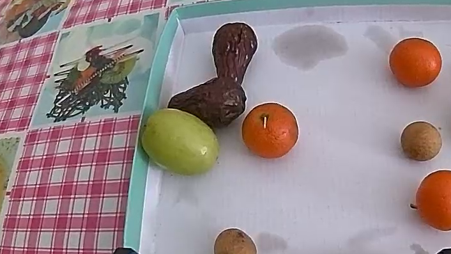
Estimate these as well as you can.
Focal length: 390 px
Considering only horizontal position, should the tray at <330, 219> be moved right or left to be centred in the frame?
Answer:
Left
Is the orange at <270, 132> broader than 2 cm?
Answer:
Yes
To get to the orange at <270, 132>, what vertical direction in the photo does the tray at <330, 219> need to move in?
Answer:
Up
